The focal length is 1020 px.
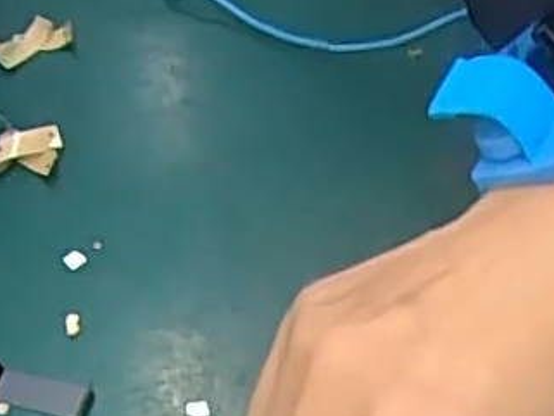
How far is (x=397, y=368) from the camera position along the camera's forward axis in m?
0.209

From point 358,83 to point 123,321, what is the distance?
0.125 meters

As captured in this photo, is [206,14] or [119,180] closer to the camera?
[119,180]

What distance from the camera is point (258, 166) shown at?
1.126ft

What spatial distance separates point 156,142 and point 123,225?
0.039 m

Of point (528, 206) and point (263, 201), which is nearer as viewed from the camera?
point (528, 206)

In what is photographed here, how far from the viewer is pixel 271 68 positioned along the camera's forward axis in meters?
0.371

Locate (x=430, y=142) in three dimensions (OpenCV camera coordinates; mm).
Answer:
(52, -22, 353)

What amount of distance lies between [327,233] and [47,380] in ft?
0.328

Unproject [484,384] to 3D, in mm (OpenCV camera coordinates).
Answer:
(41, 35, 205)

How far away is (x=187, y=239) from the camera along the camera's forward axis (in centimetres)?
32.8

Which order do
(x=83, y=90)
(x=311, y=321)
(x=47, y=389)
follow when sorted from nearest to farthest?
(x=311, y=321)
(x=47, y=389)
(x=83, y=90)

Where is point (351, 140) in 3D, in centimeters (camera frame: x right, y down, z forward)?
(2.5, -2.3, 35.5)

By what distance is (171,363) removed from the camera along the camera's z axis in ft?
0.979

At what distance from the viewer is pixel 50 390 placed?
0.964 feet

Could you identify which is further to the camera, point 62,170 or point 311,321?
point 62,170

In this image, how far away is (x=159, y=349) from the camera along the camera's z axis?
0.988 ft

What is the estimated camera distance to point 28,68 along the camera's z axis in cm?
36.9

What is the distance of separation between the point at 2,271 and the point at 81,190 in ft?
0.129

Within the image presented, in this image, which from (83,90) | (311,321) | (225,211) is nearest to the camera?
(311,321)

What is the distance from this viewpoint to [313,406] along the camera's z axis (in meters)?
0.215

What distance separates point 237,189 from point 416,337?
133mm

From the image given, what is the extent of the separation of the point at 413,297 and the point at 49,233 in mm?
145
